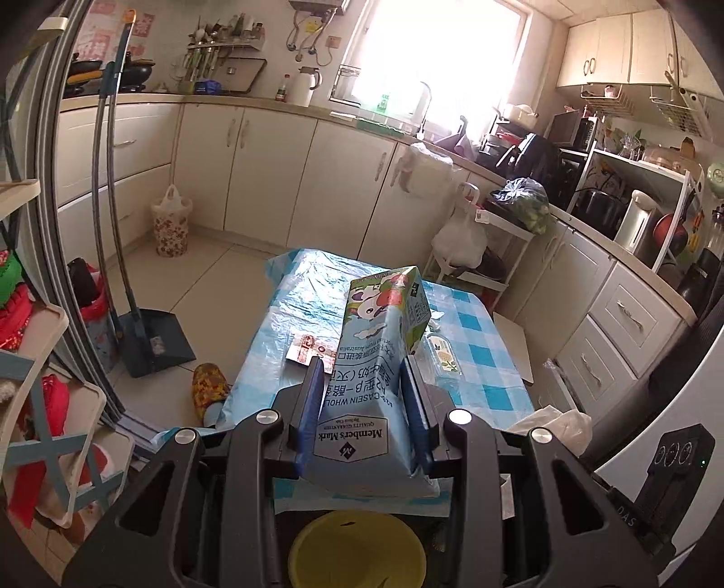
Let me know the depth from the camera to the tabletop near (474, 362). Roughly 50.3 cm.
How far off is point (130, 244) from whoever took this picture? Close to 101.9 cm.
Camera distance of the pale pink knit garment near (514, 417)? I can't answer that: there isn't a pale pink knit garment in the photo.
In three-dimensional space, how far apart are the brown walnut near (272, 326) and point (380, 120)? I don't see any brown walnut in this image.
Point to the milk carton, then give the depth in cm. (378, 362), 10.6 cm
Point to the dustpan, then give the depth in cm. (154, 339), 75.3 cm
